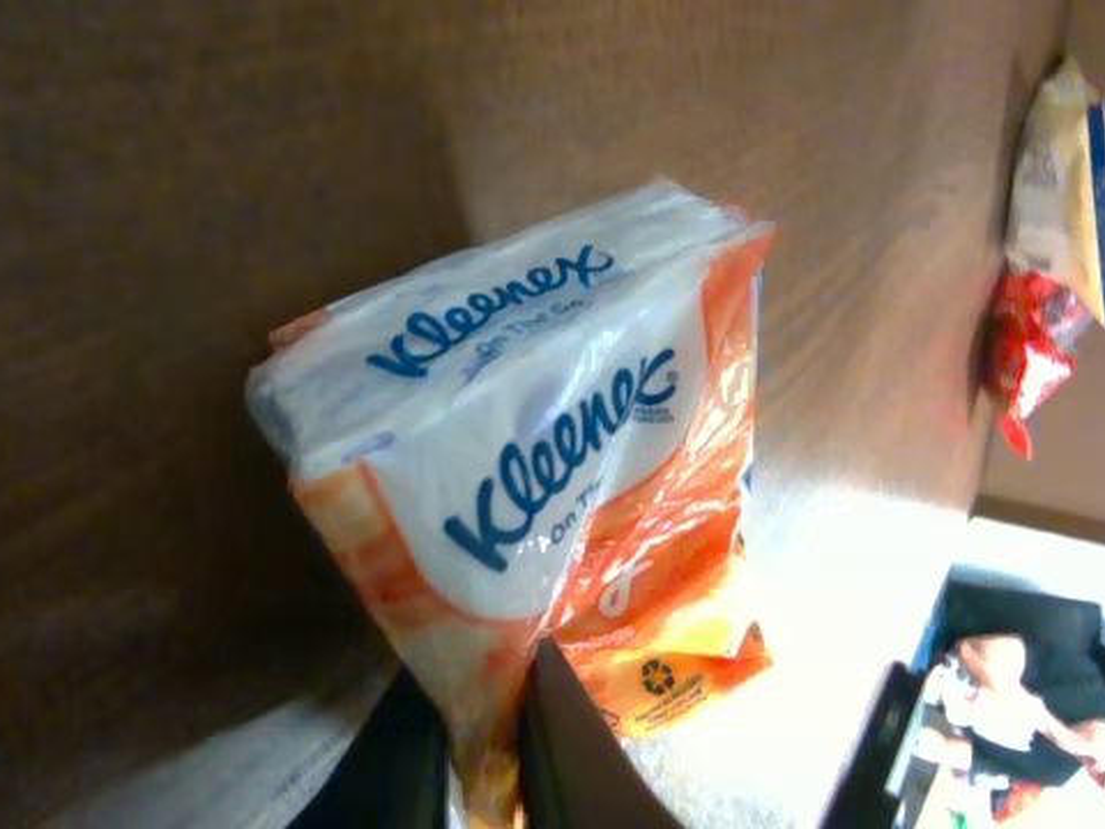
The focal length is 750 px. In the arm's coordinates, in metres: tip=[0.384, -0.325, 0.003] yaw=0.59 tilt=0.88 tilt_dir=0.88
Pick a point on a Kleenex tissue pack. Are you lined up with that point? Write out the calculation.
Kleenex tissue pack: at (544, 461)
Going straight down, the gripper lands at: (408, 642)
Gap right in the image ≈ -0.003 m
Gap up in the image ≈ 0.032 m
Image right, in the arm's axes = (cos(yaw), sin(yaw)) = (cos(0.59), sin(0.59)) = (0.831, 0.556)
Image up, in the arm's axes = (-sin(yaw), cos(yaw)) = (-0.556, 0.831)
Move = gap right · image right + gap up · image up = -0.003 · (0.831, 0.556) + 0.032 · (-0.556, 0.831) = (-0.020, 0.025) m
New position = tip + move = (0.384, -0.325) + (-0.020, 0.025) = (0.364, -0.300) m
Length of the move = √((-0.020)² + 0.025²) = 0.032 m
Lined up (within 0.02 m)? 0.032 ≥ 0.02, so no
